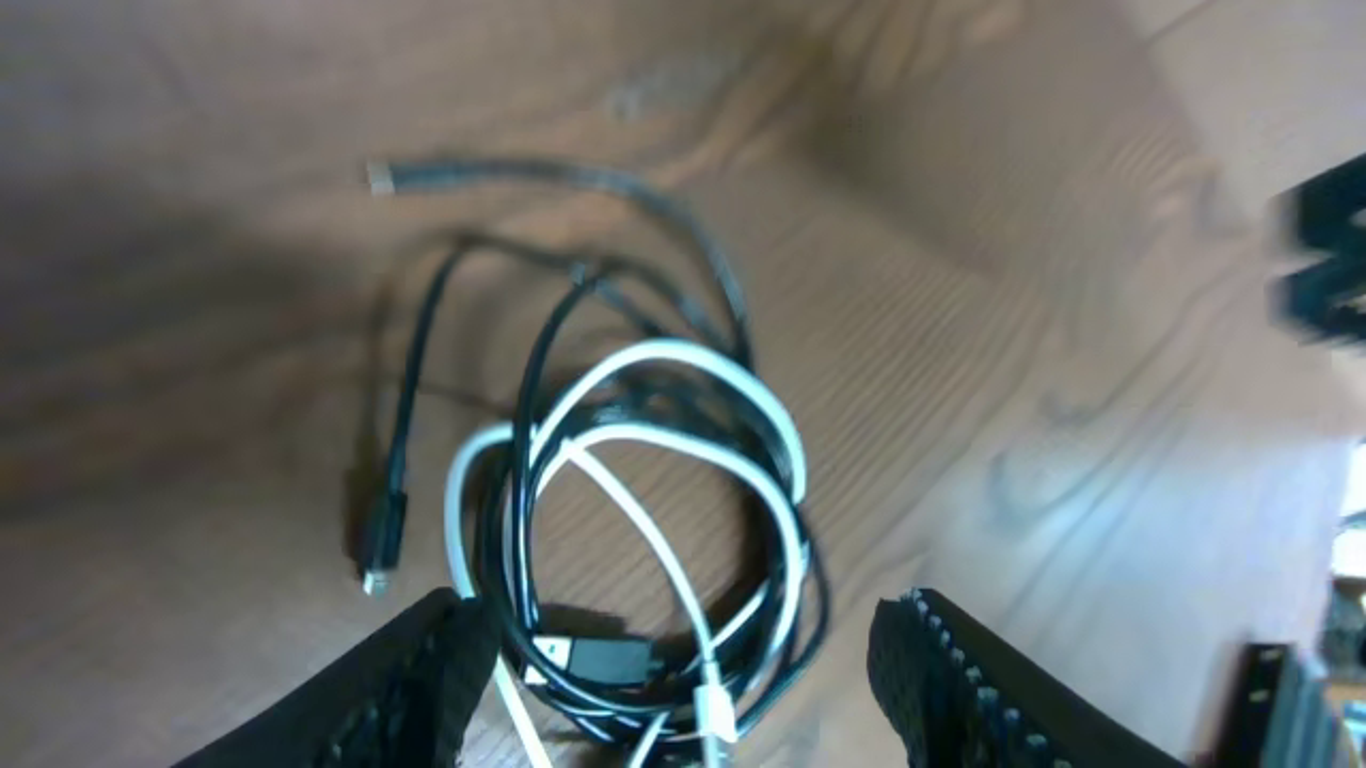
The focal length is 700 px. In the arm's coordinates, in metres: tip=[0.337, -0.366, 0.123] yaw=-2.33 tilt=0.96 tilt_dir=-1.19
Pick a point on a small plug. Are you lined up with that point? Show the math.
Small plug: pixel (380, 540)
Spot straight below the gripper: (459, 642)
Offset right in the picture ≈ -0.025 m
Offset up in the picture ≈ 0.025 m
Picture right, in the arm's axes = (cos(yaw), sin(yaw)) = (cos(-2.33), sin(-2.33)) = (-0.688, -0.725)
Picture up, in the arm's axes = (-sin(yaw), cos(yaw)) = (0.725, -0.688)
Move = offset right × picture right + offset up × picture up = -0.025 × (-0.688, -0.725) + 0.025 × (0.725, -0.688) = (0.035, 0.001) m
Goal = tip + move = (0.337, -0.366) + (0.035, 0.001) = (0.372, -0.365) m
Length of the move = √(0.035² + 0.001²) = 0.035 m
Lined up (within 0.02 m)? 0.035 ≥ 0.02, so no
